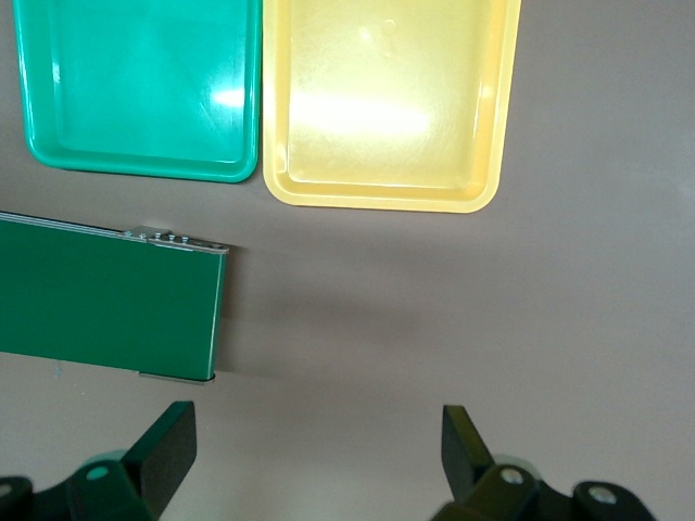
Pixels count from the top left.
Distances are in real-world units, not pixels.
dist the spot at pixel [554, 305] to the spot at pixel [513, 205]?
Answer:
14.3 cm
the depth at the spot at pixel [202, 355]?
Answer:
47.2 cm
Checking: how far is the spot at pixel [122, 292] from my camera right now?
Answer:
44.9 cm
